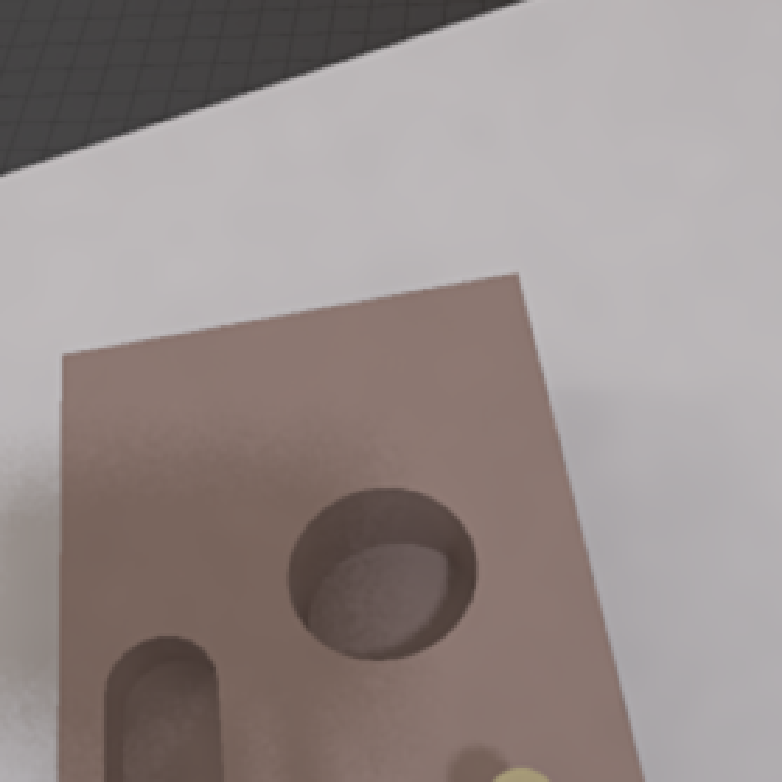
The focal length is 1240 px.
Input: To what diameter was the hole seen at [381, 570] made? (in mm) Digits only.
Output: 30
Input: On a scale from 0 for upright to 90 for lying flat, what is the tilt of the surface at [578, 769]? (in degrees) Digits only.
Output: 90
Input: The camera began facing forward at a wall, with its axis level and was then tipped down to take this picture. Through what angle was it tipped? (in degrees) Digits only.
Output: 56
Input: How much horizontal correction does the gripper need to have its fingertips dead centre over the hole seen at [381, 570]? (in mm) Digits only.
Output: 55
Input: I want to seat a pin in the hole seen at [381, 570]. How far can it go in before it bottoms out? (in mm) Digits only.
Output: 20
